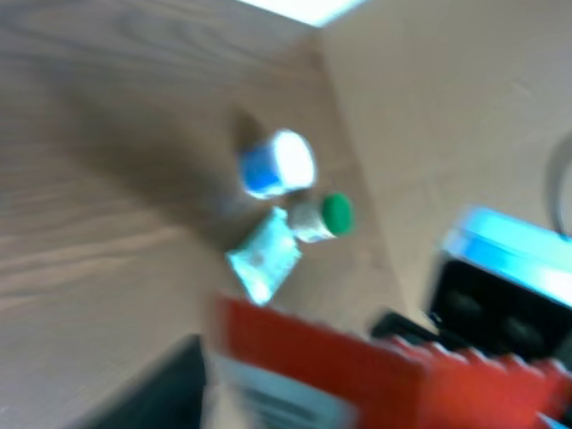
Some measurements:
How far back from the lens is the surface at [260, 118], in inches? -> 25.6
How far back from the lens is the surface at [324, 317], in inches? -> 26.0
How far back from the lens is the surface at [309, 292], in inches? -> 25.3
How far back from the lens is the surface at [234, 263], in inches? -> 20.3
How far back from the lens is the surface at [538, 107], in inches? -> 28.3
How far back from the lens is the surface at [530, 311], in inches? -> 4.6
